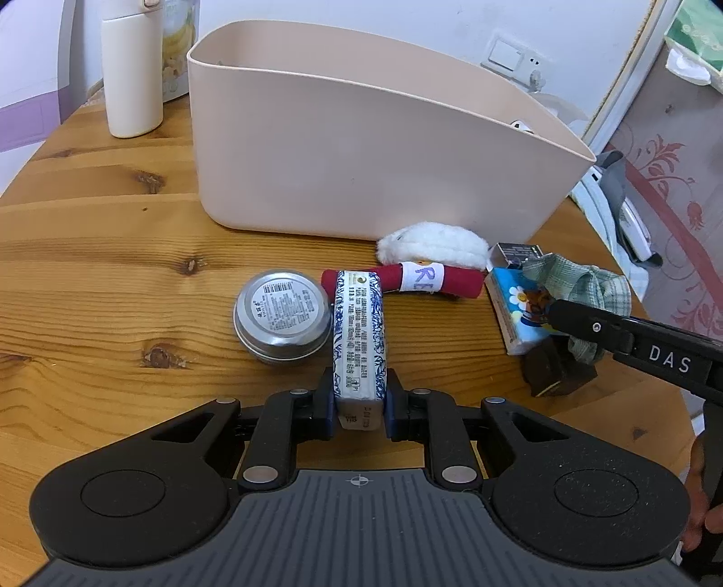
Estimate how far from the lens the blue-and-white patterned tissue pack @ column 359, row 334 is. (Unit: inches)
5.2 inches.

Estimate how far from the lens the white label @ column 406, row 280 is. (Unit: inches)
7.3 inches.

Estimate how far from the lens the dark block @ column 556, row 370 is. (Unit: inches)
7.1 inches.

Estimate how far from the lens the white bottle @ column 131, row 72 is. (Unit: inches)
8.1 inches.

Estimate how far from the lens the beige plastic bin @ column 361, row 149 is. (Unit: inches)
6.4 inches.

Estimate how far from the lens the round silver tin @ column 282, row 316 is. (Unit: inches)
6.5 inches.

